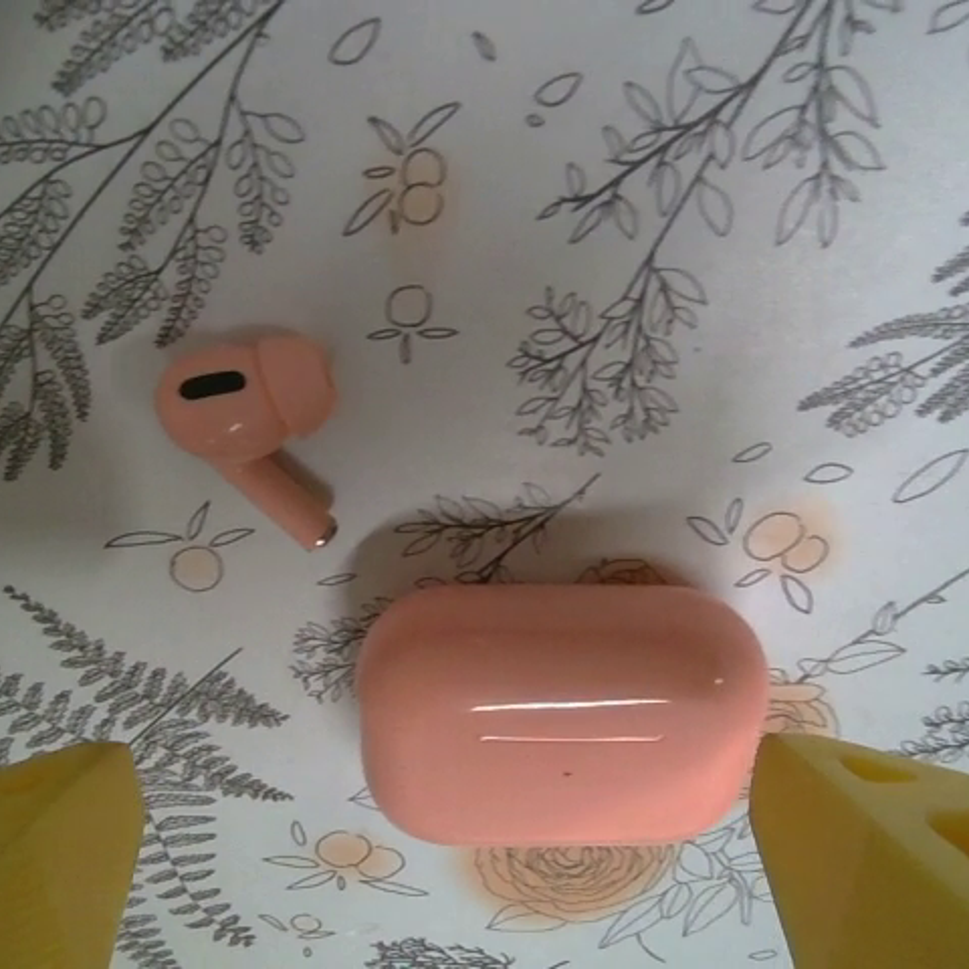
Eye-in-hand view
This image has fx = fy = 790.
Input: Please tell me the depth of the seated earbud at column 229, row 402 as seen from the camera. A rough figure will do. Write numbers in words.
Output: four inches
Input: How far does the salmon-pink plastic charging case at column 537, row 715 extend at its longest? A rough figure will do. Write numbers in words.
Output: two inches
Input: How far away from the viewer does the salmon-pink plastic charging case at column 537, row 715 sit? A rough figure will do. Write numbers in words.
Output: four inches
